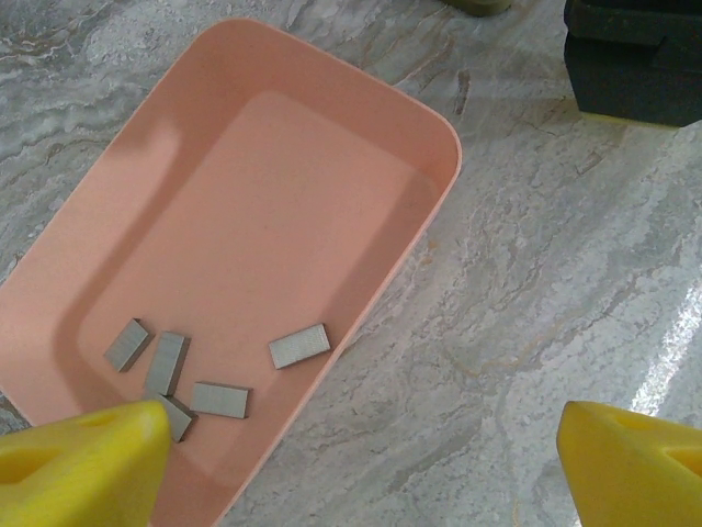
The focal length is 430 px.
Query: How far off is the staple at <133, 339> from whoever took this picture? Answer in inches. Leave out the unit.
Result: 7.9
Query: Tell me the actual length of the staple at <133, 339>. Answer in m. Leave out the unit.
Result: 0.023
